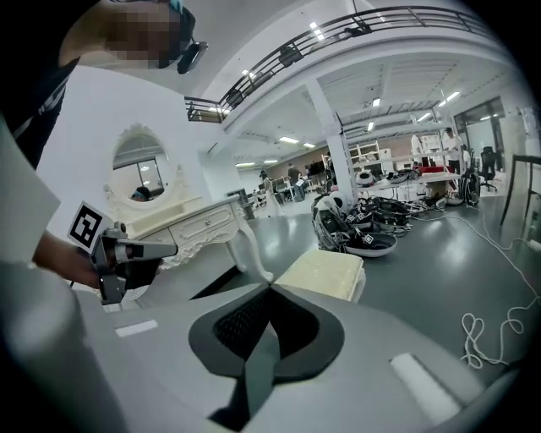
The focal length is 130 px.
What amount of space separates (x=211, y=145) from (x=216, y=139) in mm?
338

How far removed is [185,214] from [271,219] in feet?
8.58

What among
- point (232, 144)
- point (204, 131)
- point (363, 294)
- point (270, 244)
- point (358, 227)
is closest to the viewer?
point (363, 294)

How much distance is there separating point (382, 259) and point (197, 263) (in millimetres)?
1525

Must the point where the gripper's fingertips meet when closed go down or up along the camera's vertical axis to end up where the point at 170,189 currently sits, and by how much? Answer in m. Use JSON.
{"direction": "up", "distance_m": 0.272}

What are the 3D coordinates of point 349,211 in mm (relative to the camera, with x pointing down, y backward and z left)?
(-110, -1641, -1122)

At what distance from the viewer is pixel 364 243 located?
93.5cm

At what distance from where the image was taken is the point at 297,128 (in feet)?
11.84

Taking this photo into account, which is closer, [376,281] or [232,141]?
[376,281]

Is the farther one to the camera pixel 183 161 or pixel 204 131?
pixel 204 131

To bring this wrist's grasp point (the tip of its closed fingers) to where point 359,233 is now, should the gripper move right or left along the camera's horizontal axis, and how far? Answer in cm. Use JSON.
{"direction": "right", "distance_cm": 78.1}

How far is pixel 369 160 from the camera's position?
158.7cm

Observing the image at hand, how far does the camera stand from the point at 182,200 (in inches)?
32.98

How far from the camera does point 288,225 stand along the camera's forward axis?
7.604ft

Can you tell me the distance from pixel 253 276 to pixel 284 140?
4175 mm

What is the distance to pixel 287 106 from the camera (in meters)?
2.21

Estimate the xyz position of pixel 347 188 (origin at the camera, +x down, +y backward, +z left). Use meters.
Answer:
(-0.485, -1.822, -1.215)

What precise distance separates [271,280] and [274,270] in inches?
6.39

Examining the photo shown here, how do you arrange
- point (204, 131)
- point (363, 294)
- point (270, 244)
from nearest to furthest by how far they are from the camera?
1. point (363, 294)
2. point (270, 244)
3. point (204, 131)

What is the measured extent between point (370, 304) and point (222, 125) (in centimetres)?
396.6

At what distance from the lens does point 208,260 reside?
1.08m

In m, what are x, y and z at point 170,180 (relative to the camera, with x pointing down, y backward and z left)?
(-0.281, -0.780, 0.734)

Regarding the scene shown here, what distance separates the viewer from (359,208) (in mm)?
1437

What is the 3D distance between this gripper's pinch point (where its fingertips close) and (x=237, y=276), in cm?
128.8

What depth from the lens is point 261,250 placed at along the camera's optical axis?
166.8cm

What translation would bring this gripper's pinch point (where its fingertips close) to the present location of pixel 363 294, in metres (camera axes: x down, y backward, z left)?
(0.404, -0.495, -0.564)

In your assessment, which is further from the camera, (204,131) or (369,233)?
(204,131)
